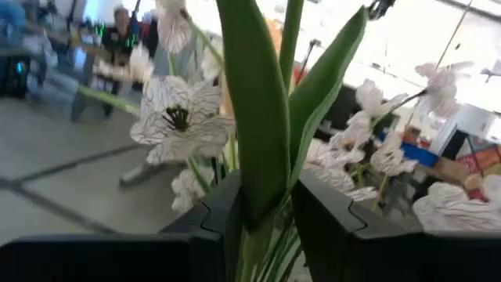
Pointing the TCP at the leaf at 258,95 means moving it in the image up.
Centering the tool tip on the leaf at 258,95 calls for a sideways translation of 0.007 metres to the left.
